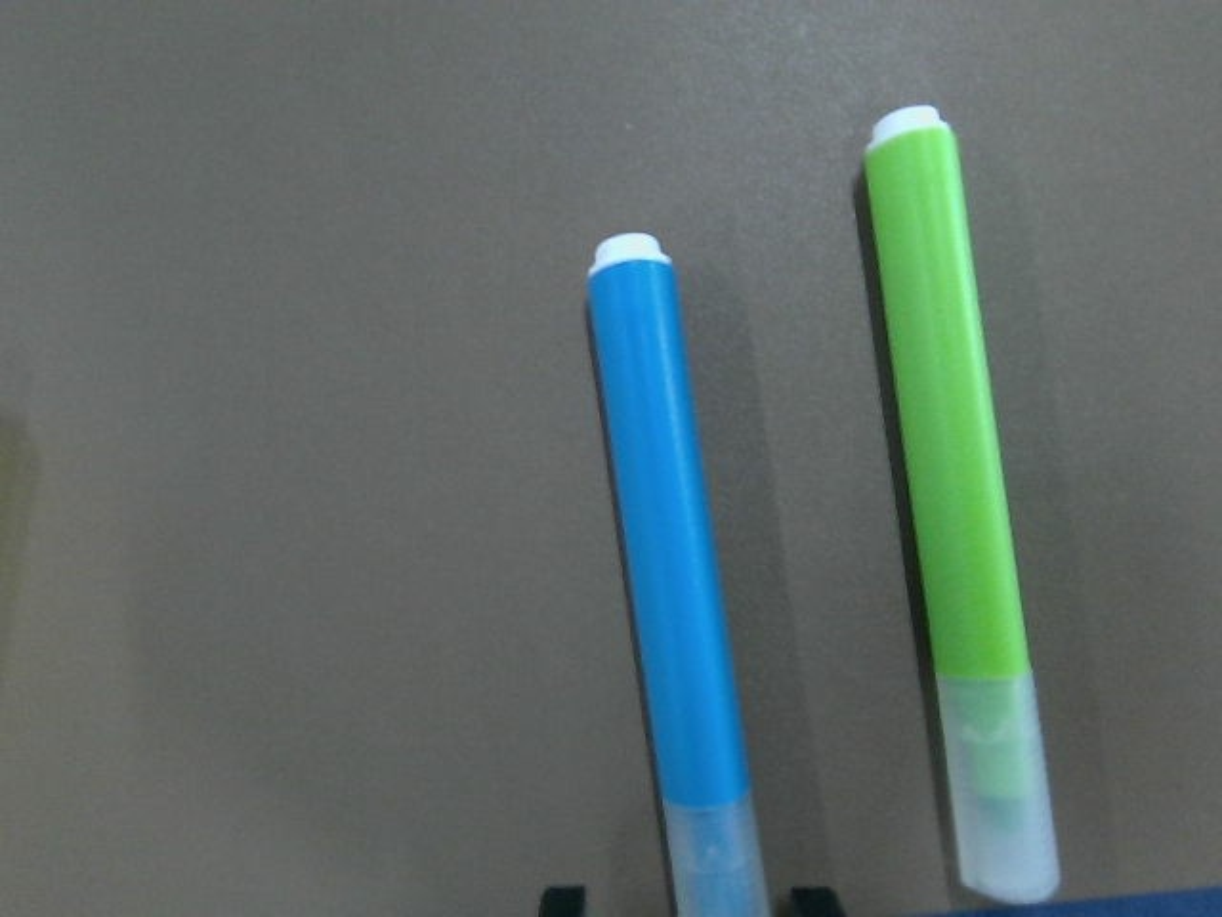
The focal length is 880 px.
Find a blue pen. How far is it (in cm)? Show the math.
Location: (634, 300)
Endpoints: (630, 584), (717, 571)
Size in the image = √((717 - 630)² + (584 - 571)²) = 88 px
Physical size ≈ 1.5 cm
Depth = focal length · physical size / size in the image = 880 · 1.5 / 88 = 15.0 cm
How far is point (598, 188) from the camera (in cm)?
16.9
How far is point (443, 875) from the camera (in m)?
0.161
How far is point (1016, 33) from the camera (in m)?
0.165
